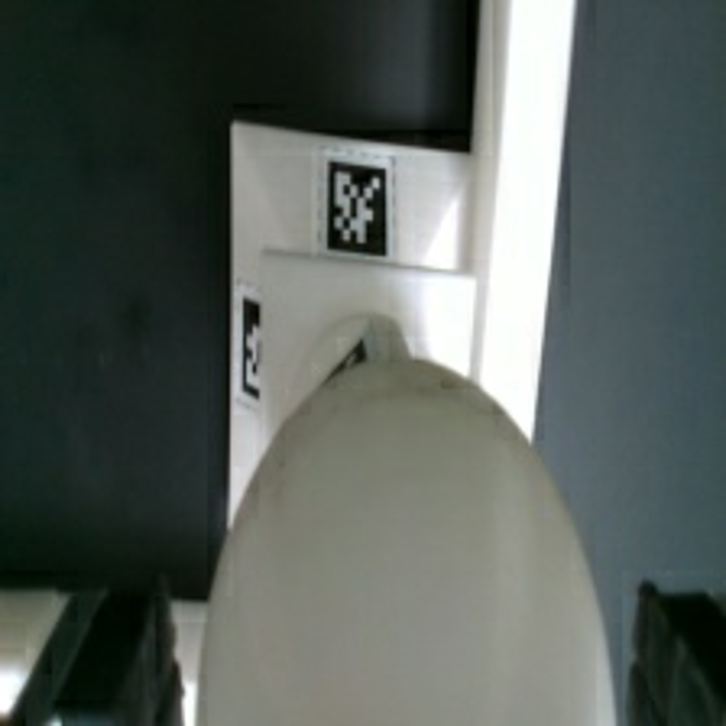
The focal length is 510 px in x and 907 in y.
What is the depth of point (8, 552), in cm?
19.2
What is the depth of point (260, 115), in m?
0.18
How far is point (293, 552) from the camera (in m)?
0.07
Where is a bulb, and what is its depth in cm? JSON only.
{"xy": [390, 552], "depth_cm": 6.4}
